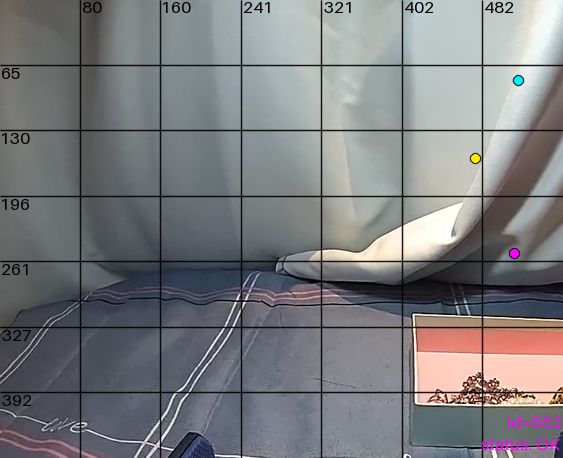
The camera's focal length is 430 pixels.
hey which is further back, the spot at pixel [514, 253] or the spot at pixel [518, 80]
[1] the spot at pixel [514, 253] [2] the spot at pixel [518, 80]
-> 1
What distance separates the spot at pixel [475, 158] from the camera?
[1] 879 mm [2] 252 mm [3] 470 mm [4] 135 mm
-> 3
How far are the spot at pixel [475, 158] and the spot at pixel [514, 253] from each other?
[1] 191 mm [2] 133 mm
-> 2
